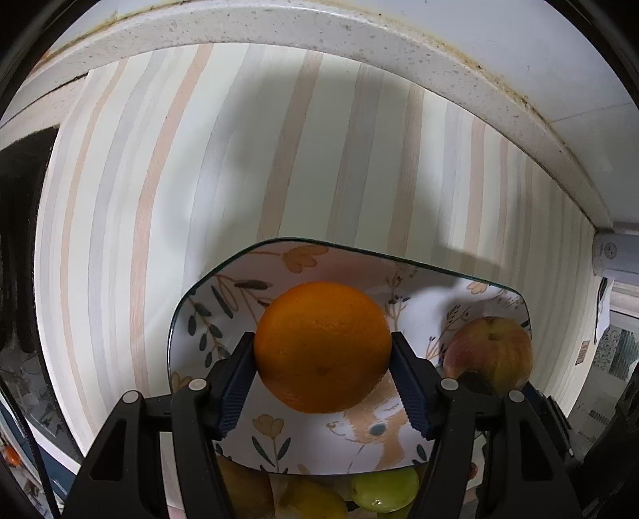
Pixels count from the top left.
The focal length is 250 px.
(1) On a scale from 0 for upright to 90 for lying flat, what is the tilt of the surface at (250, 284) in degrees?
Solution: around 55°
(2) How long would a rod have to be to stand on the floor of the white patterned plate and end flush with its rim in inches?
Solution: around 0.8 inches
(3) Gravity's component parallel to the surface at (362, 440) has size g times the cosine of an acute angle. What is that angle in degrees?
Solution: around 66°
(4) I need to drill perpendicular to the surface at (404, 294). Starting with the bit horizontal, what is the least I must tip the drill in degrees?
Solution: around 58°
